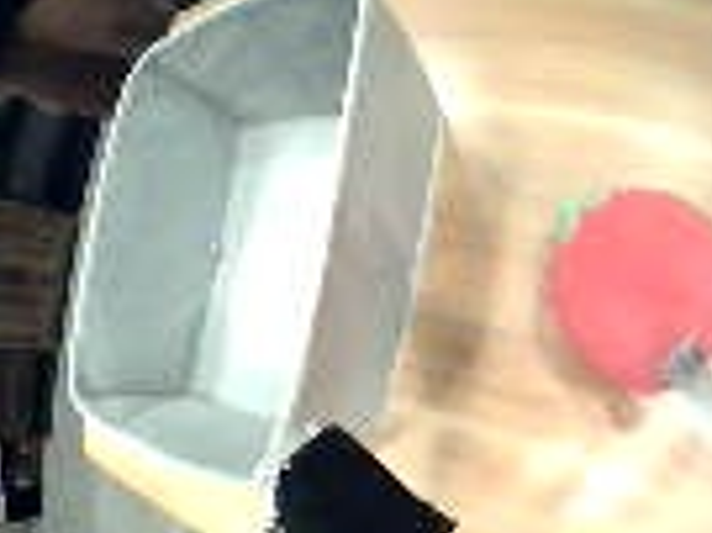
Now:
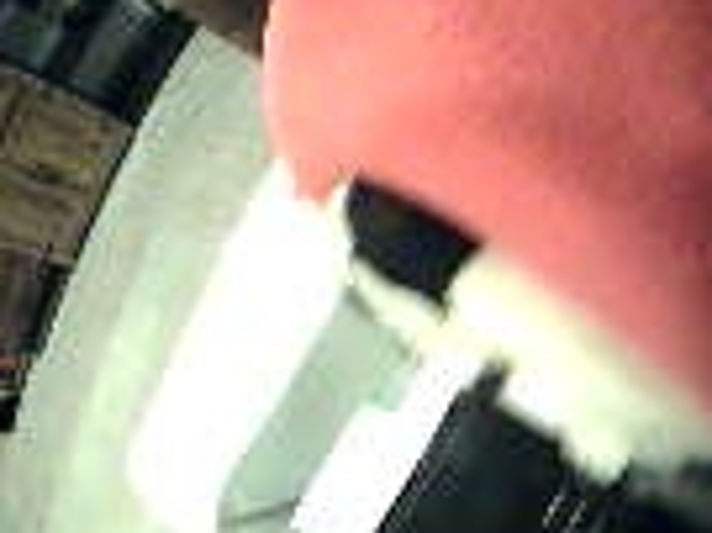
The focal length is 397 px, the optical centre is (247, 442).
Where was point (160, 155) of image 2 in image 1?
[105, 238]
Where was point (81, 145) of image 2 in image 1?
[35, 242]
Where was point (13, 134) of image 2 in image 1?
out of view
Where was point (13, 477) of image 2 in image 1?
out of view
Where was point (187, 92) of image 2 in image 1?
[111, 170]
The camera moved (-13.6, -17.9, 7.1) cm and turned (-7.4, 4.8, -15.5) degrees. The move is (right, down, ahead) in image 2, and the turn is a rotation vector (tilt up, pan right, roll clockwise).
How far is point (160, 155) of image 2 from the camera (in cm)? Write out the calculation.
Match in image 1: (105, 238)
Lens distortion: too large to triangulate
Depth ≈ 155.3 cm
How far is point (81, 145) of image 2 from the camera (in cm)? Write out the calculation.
Match in image 1: (35, 242)
Lens distortion: too large to triangulate
Depth ≈ 152.6 cm
